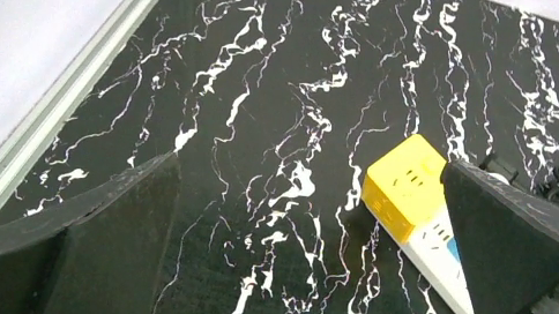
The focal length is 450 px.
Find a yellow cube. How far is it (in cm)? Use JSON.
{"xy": [402, 187], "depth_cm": 35.8}
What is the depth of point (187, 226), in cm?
39.4
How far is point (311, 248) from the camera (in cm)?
40.3
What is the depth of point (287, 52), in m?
0.550
